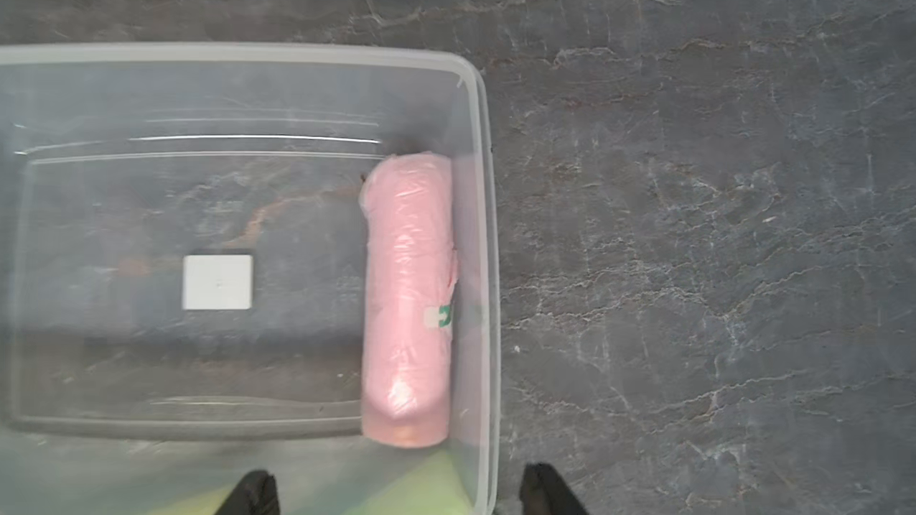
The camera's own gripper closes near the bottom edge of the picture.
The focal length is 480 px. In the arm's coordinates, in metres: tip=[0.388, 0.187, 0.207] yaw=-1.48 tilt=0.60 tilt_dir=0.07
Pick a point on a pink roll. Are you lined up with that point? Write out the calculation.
Pink roll: pixel (408, 192)
Where the gripper would land, going straight down: (394, 386)
Error right in the picture ≈ 0.006 m
Error up in the picture ≈ 0.093 m
Picture right, in the arm's axes = (cos(yaw), sin(yaw)) = (cos(-1.48), sin(-1.48)) = (0.091, -0.996)
Picture up, in the arm's axes = (-sin(yaw), cos(yaw)) = (0.996, 0.091)
Move = error right × picture right + error up × picture up = 0.006 × (0.091, -0.996) + 0.093 × (0.996, 0.091) = (0.093, 0.002) m
New position = tip + move = (0.388, 0.187) + (0.093, 0.002) = (0.481, 0.189) m
Length of the move = √(0.093² + 0.002²) = 0.093 m
Lined up (within 0.02 m)? 0.093 ≥ 0.02, so no
